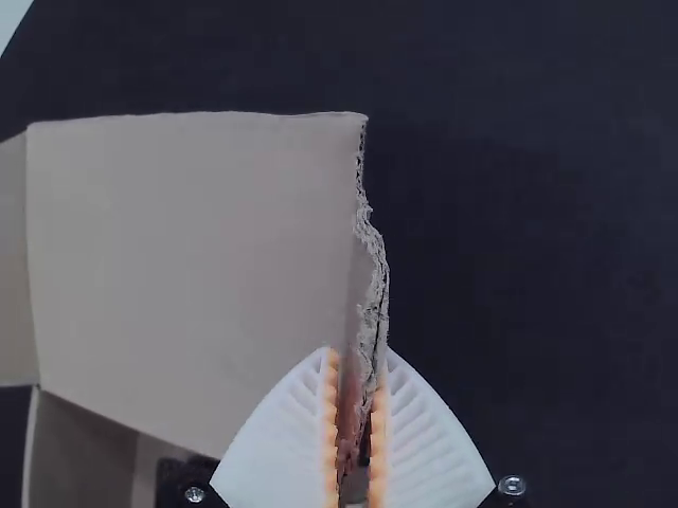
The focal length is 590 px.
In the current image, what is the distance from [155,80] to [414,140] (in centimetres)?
22.0

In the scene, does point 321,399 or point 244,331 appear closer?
point 321,399

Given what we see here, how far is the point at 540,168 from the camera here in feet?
0.963

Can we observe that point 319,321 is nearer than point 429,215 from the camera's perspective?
Yes

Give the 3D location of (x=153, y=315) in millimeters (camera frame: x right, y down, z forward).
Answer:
(-73, 19, 209)

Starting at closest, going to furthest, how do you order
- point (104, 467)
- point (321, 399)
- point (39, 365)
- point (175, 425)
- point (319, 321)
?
point (321, 399) → point (319, 321) → point (175, 425) → point (39, 365) → point (104, 467)

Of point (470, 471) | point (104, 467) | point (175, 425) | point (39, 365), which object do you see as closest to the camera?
point (470, 471)

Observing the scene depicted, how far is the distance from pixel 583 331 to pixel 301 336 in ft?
0.501

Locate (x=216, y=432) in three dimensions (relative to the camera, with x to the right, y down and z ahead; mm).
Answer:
(-48, 61, 202)

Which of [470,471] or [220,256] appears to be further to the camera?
[220,256]

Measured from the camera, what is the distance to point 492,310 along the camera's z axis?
28.2 centimetres

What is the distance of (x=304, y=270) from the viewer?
0.182 m

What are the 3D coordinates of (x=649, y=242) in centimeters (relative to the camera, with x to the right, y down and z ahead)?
(15.6, -1.2, 26.4)

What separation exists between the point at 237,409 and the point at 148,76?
31.9 centimetres

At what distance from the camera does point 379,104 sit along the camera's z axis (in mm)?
337

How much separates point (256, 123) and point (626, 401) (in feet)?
0.689

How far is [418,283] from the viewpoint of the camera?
0.299m

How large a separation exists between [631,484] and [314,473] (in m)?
0.203

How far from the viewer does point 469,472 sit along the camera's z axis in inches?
4.23

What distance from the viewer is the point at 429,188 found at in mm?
311

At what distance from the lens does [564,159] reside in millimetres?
291

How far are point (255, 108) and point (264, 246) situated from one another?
0.681 feet

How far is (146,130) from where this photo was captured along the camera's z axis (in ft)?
0.650
